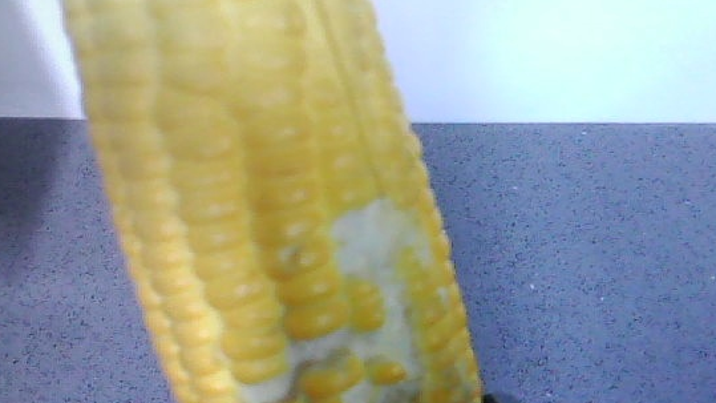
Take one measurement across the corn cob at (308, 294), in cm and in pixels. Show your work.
True size ≈ 4.3 cm
Opposite edges: (153, 338), (450, 255)
Apparent size = sqrt((450 - 153)^2 + (338 - 255)^2) = 308 px
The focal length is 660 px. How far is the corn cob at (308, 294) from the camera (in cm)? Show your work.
Distance from the camera = focal length * true size / apparent size = 660 * 4.3 / 308 = 9.2 cm
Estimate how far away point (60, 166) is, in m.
0.575
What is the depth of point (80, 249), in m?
0.531
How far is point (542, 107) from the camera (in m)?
0.540
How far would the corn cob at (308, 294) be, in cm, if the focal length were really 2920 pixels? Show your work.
Distance from the camera = focal length * true size / apparent size = 2920 * 4.3 / 308 = 40.8 cm
